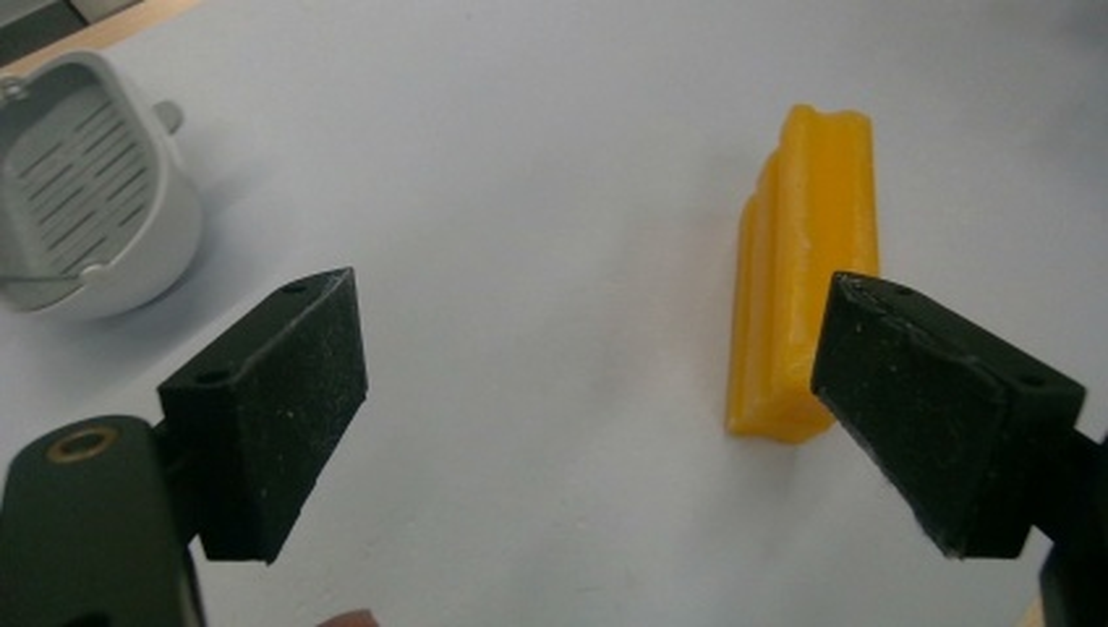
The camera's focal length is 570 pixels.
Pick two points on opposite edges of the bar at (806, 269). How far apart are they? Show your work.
Real size ≈ 12.3 cm
Edge pixels: (794, 443), (818, 110)
Size in pixels = √((818 - 794)² + (443 - 110)²) = 334 px
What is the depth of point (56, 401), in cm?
23.6
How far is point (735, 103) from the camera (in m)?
0.290
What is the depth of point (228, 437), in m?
0.067
